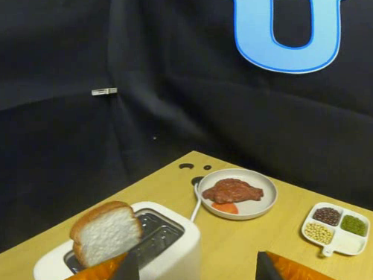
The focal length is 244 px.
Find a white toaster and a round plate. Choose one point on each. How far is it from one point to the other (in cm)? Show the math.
White toaster: at (168, 270), depth ≈ 24.1 cm
Round plate: at (263, 205), depth ≈ 57.9 cm
Offset in the image plane ≈ 18.9 cm
Depth offset = 57.9 - 24.1 = 33.8 cm
Distance = √(offset in the image plane² + depth offset²) = √(18.9² + 33.8²) = 38.7 cm
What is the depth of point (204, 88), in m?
0.762
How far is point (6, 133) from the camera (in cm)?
61.5
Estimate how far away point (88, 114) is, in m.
0.845
